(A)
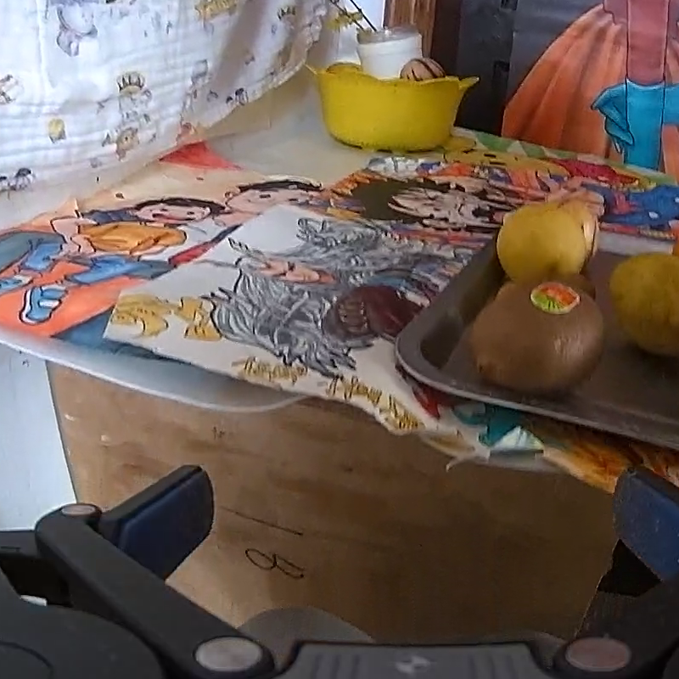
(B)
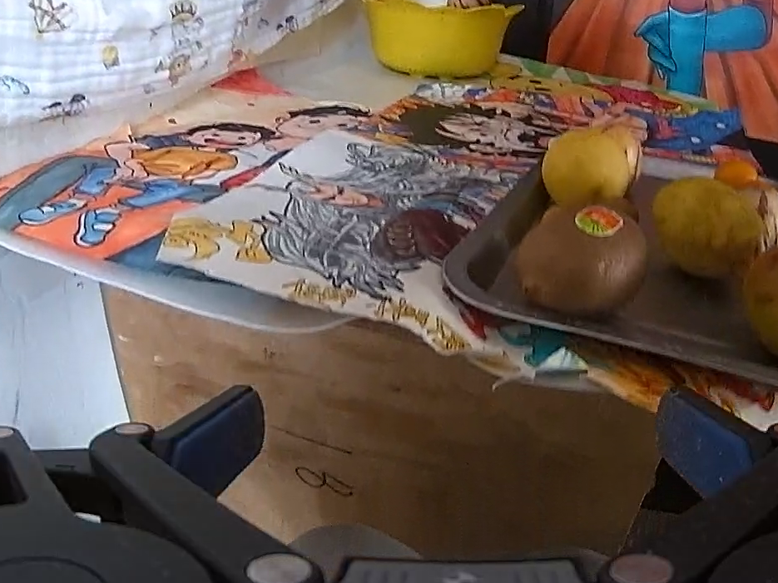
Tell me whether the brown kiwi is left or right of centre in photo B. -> Right.
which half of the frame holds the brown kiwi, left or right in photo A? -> Right.
